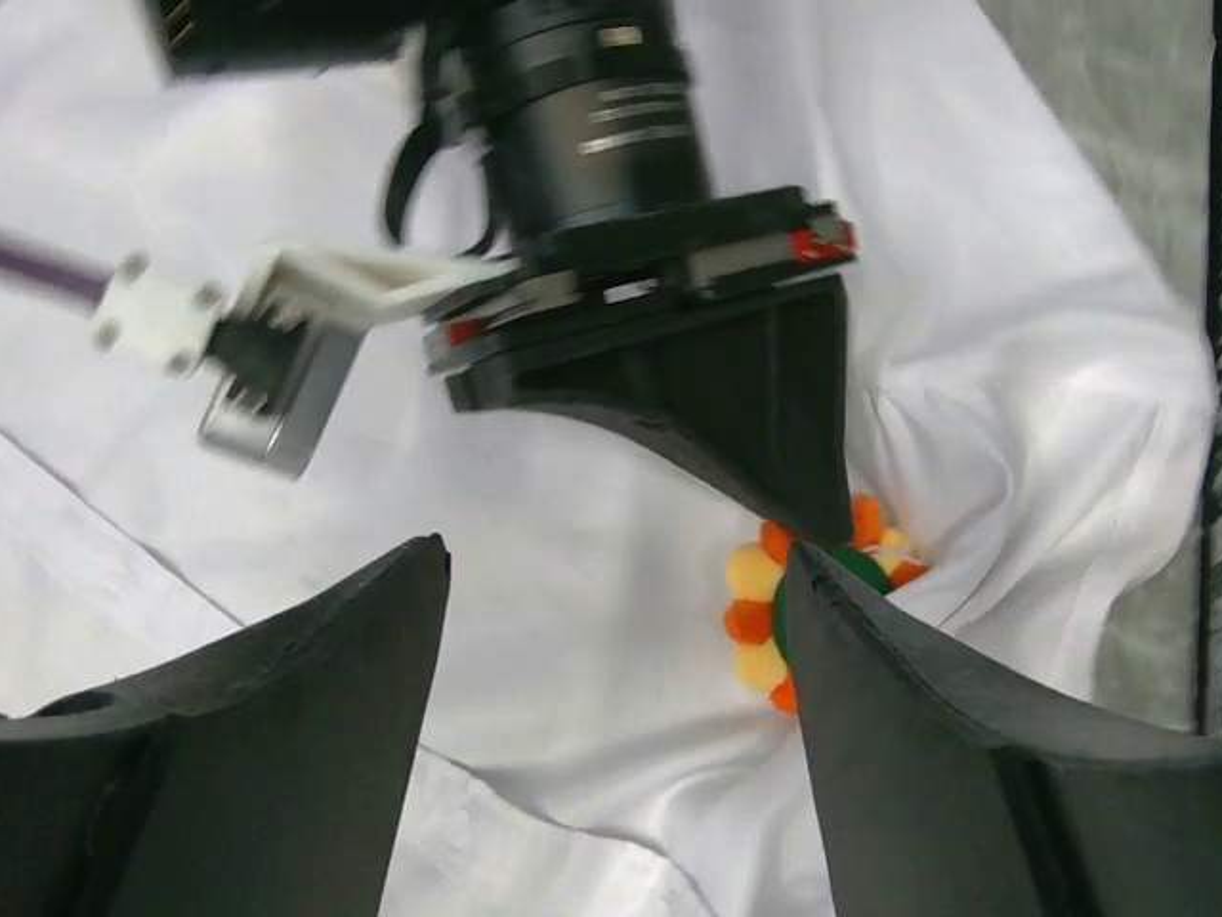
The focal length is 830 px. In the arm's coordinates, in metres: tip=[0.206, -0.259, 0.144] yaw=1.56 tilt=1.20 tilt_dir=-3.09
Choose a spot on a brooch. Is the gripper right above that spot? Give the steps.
Brooch: pixel (751, 619)
Spot straight below the gripper: (695, 636)
Offset right in the picture ≈ 0.020 m
Offset up in the picture ≈ 0.002 m
Picture right, in the arm's axes = (cos(yaw), sin(yaw)) = (cos(1.56), sin(1.56)) = (0.011, 1.000)
Picture up, in the arm's axes = (-sin(yaw), cos(yaw)) = (-1.000, 0.011)
Move = offset right · picture right + offset up · picture up = 0.020 · (0.011, 1.000) + 0.002 · (-1.000, 0.011) = (-0.002, 0.020) m
Target = tip + move = (0.206, -0.259) + (-0.002, 0.020) = (0.204, -0.239) m
Length of the move = √((-0.002)² + 0.020²) = 0.02010 m
Lined up (within 0.02 m)? 0.02010 ≥ 0.02, so no
